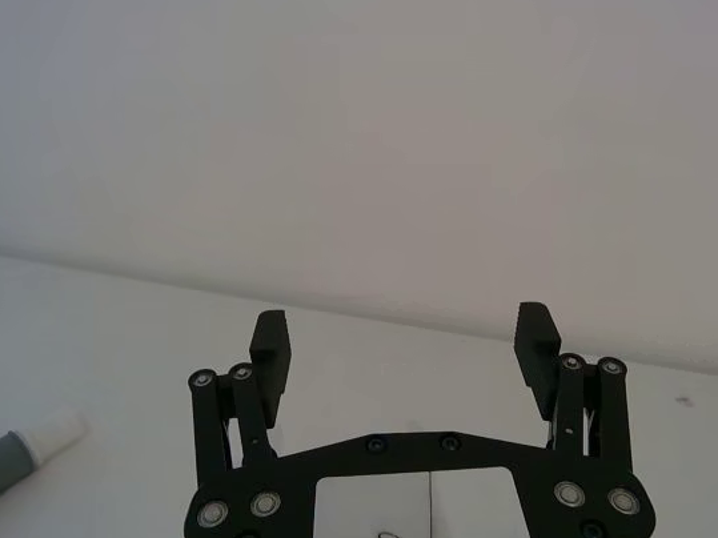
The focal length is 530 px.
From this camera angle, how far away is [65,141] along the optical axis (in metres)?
0.487

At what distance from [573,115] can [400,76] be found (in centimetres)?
12.8

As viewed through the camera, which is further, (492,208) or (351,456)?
(492,208)

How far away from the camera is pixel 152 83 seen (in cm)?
44.2

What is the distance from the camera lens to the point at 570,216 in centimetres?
40.9

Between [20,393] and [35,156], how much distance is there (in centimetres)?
23.5

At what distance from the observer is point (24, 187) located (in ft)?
1.712

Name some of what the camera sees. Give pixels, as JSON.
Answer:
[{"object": "white spigot", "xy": [15, 456]}]

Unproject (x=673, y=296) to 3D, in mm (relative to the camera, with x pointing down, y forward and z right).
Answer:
(23, 425, 264)

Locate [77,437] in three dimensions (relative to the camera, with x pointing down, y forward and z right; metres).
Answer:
(0.111, 0.351, -0.185)

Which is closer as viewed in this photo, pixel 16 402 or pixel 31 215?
pixel 16 402

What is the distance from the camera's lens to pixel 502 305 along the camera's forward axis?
465 millimetres

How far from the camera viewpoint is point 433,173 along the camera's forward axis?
0.414 metres

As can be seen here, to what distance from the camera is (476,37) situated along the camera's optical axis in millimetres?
356

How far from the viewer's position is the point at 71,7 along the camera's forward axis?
0.423 metres

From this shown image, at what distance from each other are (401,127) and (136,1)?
0.231 metres

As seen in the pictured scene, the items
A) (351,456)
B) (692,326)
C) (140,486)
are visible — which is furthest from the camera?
(692,326)

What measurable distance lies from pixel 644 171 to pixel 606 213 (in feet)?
0.138
